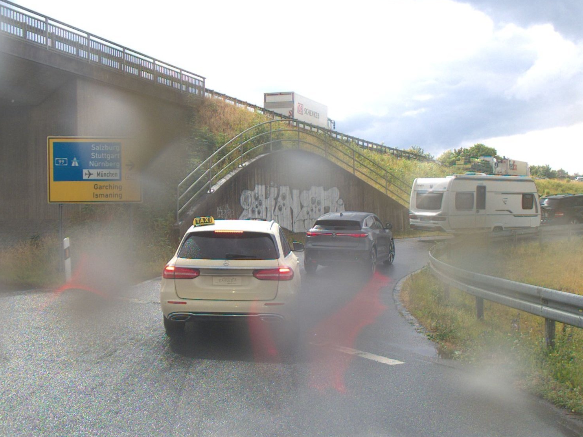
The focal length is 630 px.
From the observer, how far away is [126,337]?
7.98 metres

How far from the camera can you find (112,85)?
78.8 ft

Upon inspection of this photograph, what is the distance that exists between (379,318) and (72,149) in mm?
11188

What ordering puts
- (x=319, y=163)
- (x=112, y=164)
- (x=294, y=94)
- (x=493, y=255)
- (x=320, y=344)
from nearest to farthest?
(x=320, y=344) < (x=112, y=164) < (x=493, y=255) < (x=319, y=163) < (x=294, y=94)

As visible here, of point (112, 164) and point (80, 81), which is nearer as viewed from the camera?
point (112, 164)

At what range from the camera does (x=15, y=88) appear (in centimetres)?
2130

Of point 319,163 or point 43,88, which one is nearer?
point 43,88

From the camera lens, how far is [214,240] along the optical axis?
25.3ft

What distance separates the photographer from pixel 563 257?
63.8ft

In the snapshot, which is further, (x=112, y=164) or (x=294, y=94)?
(x=294, y=94)

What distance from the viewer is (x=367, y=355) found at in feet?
23.9

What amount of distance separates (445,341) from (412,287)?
4131 mm

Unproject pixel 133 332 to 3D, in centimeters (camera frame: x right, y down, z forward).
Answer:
(-186, 128, 744)

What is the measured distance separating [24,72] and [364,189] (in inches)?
615

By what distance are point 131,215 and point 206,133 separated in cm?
555

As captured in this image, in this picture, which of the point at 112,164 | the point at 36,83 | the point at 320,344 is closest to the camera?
the point at 320,344

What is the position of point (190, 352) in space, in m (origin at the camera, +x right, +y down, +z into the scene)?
(-1.19, 1.50, 7.40)

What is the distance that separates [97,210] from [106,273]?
7.87 metres

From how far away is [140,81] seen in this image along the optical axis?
2560 centimetres

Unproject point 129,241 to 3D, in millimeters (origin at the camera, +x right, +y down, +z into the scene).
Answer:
(-5120, 691, 19933)

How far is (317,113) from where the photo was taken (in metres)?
51.9

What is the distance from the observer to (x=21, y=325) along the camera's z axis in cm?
1674

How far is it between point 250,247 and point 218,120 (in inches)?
846
